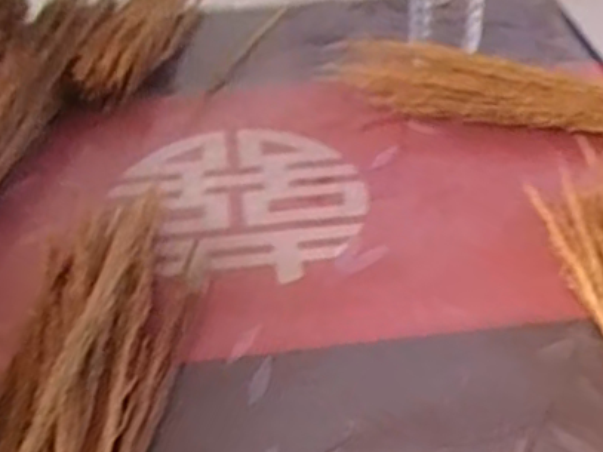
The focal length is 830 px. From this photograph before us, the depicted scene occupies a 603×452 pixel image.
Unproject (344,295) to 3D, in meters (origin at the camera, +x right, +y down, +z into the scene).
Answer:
(0.029, 0.047, 0.557)

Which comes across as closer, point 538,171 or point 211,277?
point 211,277

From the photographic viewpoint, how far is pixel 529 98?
68.2 centimetres

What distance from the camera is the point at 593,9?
2.459 metres

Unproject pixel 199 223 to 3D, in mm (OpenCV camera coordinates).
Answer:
(-74, -2, 604)

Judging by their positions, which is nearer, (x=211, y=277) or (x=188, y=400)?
(x=188, y=400)

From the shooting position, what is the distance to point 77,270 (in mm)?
529

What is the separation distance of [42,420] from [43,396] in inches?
0.53

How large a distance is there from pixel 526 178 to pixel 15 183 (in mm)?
400

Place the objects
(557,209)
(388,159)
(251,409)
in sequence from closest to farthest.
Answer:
(251,409), (557,209), (388,159)

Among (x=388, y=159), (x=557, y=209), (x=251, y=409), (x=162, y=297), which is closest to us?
(x=251, y=409)

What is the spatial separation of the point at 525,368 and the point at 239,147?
1.016 ft

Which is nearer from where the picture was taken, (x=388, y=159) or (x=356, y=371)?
(x=356, y=371)

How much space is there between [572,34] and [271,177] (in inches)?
14.69

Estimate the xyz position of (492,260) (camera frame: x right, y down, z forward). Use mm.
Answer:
(135, 24, 581)

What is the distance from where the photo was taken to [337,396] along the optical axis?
48.7cm

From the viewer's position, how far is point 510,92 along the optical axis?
68.4 centimetres

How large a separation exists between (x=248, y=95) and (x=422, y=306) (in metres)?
0.340

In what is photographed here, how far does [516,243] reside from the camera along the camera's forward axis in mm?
593

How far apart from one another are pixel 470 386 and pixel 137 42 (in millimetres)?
457

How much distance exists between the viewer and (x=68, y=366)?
0.460m

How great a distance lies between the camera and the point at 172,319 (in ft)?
1.729

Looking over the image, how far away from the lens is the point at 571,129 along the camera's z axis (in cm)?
68.1
